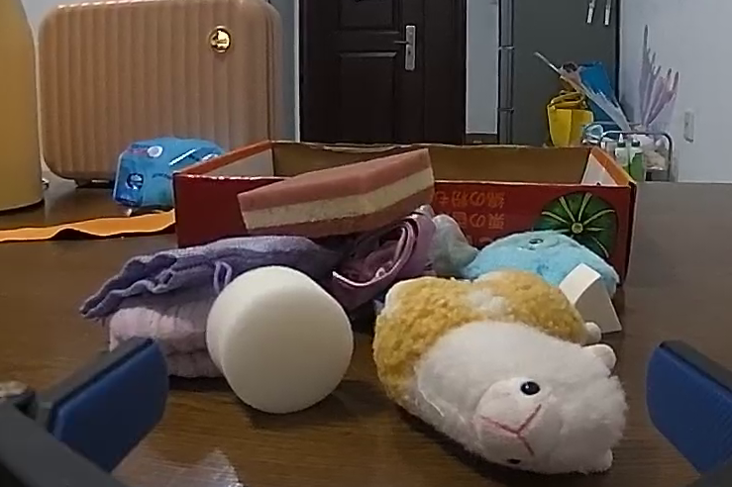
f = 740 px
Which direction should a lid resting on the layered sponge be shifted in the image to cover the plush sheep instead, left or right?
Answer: Right.
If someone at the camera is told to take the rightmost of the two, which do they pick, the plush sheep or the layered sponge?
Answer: The plush sheep.
